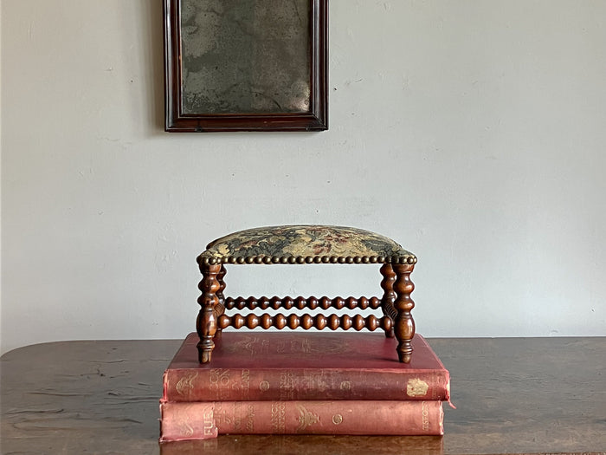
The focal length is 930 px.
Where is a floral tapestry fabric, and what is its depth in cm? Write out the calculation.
Location: (305, 243)
Edges: (208, 246), (409, 251)
Span in the image = sqrt((409 - 208)^2 + (251 - 246)^2) = 201 px
Actual span ≈ 21.5 cm
Depth = focal length * actual span / span in the image = 930 * 21.5 / 201 = 99.5 cm
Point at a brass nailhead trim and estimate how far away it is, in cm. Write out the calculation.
Location: (310, 259)
Edges: (197, 259), (417, 259)
Span in the image = 417 - 197 = 220 px
Actual span ≈ 23.2 cm
Depth = focal length * actual span / span in the image = 930 * 23.2 / 220 = 98.1 cm
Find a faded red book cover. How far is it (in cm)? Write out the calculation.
Location: (305, 370)
Edges: (167, 370), (448, 373)
Span in the image = sqrt((448 - 167)^2 + (373 - 370)^2) = 281 px
Actual span ≈ 28.9 cm
Depth = focal length * actual span / span in the image = 930 * 28.9 / 281 = 95.6 cm
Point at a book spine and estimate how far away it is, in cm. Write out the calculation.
Location: (300, 419)
Edges: (160, 421), (441, 416)
Span in the image = sqrt((441 - 160)^2 + (421 - 416)^2) = 281 px
Actual span ≈ 28.7 cm
Depth = focal length * actual span / span in the image = 930 * 28.7 / 281 = 95.0 cm
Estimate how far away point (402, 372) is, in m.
0.96
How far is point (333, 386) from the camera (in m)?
0.95
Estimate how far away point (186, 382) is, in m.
0.95
